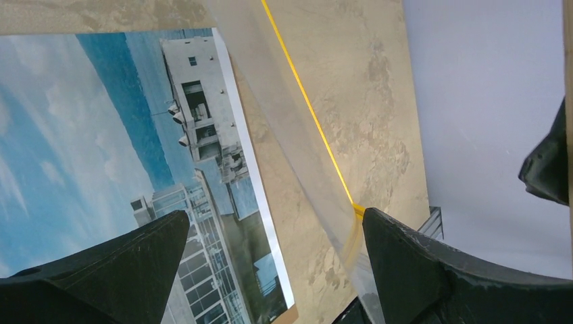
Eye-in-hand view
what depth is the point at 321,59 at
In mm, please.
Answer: That's 471 mm.
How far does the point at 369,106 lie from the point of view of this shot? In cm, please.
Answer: Roughly 56.7 cm.
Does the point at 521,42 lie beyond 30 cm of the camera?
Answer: yes
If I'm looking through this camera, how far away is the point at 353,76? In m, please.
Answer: That's 0.530 m.
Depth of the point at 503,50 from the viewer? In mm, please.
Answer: Approximately 574 mm.
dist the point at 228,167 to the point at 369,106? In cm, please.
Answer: About 33.3 cm apart.
